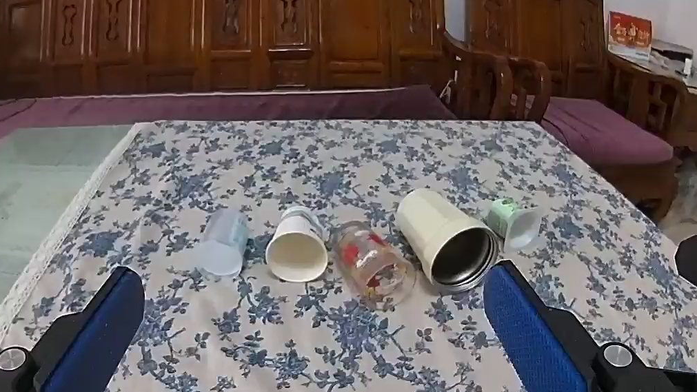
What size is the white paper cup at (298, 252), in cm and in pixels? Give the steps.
True size: about 8.6 cm
Edge pixels: (285, 280), (316, 216)
Size in the image = sqrt((316 - 285)^2 + (280 - 216)^2) = 71 px
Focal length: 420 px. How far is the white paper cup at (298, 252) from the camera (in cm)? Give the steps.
Distance from the camera = focal length * true size / size in the image = 420 * 8.6 / 71 = 50.9 cm
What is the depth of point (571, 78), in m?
1.559
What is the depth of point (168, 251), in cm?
52.7
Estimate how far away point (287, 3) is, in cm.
152.1
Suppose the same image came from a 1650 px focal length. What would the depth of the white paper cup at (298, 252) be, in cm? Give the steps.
Distance from the camera = focal length * true size / size in the image = 1650 * 8.6 / 71 = 199.9 cm
